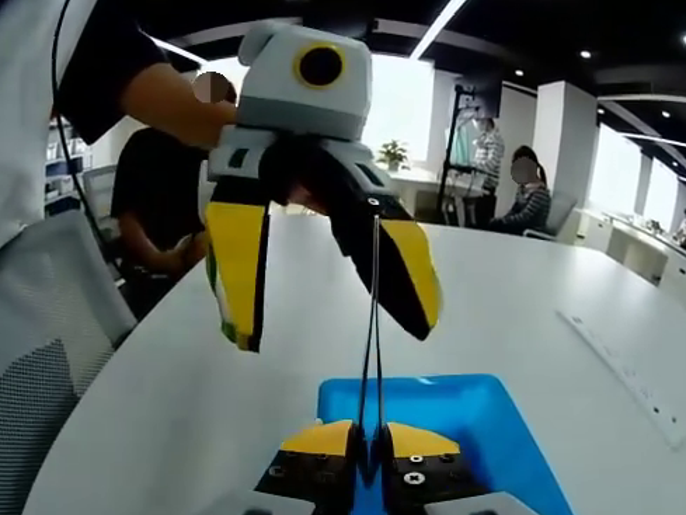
Can you tell me which is farther away, the spot at pixel (335, 48) or the spot at pixel (321, 336)? Answer in a sentence. The farther one is the spot at pixel (321, 336).
What's the depth of the spot at pixel (575, 152) in this frame? Roughly is fine. Answer in a sentence. Its depth is about 2.95 m.
Taking the spot at pixel (425, 350) as the closer one, how much farther is the spot at pixel (197, 291)? Roughly is fine. Answer in a sentence. It's 0.09 m farther away.
What distance separates the spot at pixel (515, 59) from the camera? Roughly is fine. Tell me briefly. Close to 2.88 m.
How far off is the spot at pixel (288, 350) from whoever took this picture? Roughly is fine. Tell me briefly. Roughly 0.27 m.
